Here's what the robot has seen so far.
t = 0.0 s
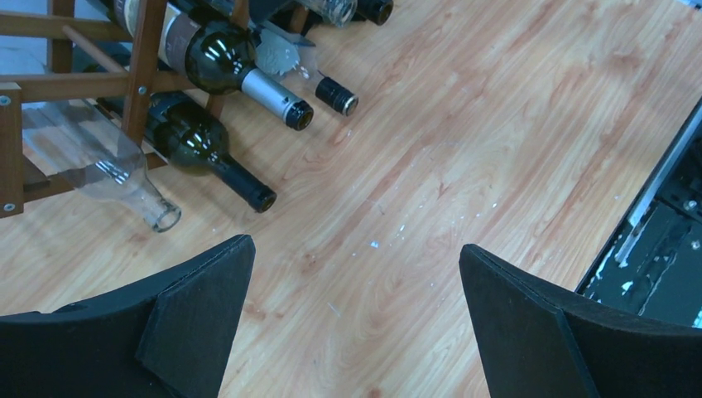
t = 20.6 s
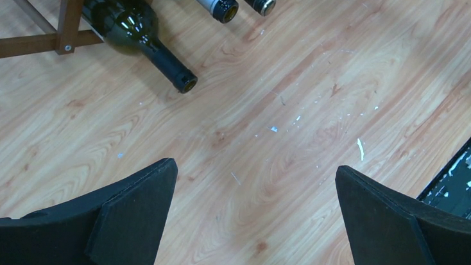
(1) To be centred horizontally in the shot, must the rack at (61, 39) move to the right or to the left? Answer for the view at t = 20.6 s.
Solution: Right
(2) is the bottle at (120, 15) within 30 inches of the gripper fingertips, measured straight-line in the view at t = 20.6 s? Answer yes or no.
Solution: Yes
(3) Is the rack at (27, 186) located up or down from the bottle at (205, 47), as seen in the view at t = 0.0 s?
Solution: Down
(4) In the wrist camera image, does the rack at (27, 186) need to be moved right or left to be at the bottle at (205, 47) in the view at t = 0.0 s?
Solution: Right
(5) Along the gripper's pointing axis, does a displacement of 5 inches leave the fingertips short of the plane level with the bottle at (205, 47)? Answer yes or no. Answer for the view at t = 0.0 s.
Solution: Yes
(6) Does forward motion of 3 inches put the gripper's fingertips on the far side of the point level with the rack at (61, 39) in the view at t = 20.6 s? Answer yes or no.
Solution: No
